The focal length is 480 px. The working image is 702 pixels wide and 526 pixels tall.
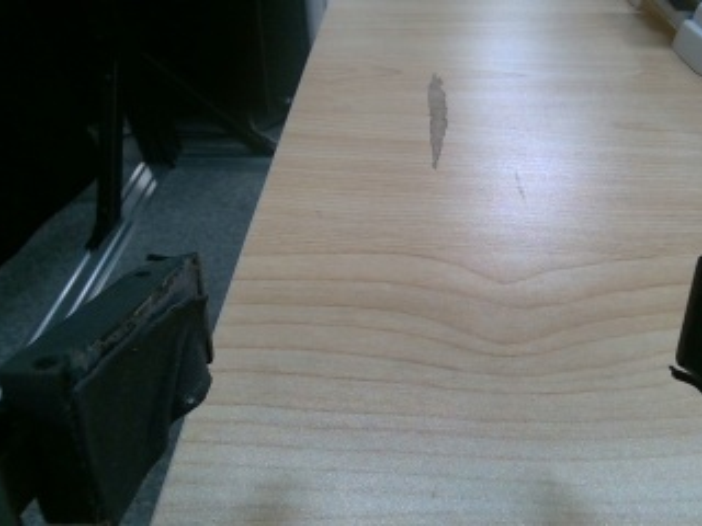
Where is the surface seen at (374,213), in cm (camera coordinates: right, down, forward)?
(1.1, -2.3, 22.1)

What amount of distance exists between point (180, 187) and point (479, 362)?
145.4 centimetres

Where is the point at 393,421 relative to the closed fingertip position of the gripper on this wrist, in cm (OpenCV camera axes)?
(-0.7, 4.4, 3.7)

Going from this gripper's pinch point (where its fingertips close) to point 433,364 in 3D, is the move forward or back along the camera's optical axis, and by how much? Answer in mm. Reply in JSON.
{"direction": "forward", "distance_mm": 51}

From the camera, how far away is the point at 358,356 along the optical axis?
16.6 centimetres

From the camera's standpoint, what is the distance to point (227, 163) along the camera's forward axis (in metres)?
1.572

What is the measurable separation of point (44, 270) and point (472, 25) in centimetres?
128.2

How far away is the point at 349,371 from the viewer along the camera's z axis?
16.2 centimetres

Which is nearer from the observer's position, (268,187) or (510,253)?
(510,253)

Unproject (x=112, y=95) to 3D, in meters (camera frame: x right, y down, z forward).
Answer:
(-0.574, -0.408, 1.201)

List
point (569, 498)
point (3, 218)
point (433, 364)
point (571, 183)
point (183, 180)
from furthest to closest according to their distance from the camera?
point (183, 180) > point (3, 218) > point (571, 183) > point (433, 364) > point (569, 498)

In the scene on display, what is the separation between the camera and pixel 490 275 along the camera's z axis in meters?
0.192

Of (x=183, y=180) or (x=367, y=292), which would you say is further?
(x=183, y=180)

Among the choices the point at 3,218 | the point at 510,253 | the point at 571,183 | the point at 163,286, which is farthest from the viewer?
the point at 3,218

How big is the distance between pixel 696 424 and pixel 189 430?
0.160 meters

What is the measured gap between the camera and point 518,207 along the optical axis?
222 millimetres

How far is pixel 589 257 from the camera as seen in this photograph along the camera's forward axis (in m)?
0.197

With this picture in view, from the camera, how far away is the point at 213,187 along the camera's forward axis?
1478 millimetres

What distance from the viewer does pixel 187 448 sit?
0.145m

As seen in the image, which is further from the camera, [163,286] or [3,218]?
[3,218]

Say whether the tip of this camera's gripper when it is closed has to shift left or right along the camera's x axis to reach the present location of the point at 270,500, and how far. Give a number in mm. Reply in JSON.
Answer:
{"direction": "left", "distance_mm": 43}

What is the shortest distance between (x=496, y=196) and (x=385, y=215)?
58 mm

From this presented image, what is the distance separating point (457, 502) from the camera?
130 mm

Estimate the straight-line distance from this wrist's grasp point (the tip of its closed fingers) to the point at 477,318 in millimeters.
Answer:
72

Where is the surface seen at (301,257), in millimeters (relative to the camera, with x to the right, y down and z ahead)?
(-20, -2, 201)

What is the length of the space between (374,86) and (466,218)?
14.1cm

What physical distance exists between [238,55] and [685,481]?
149.0 cm
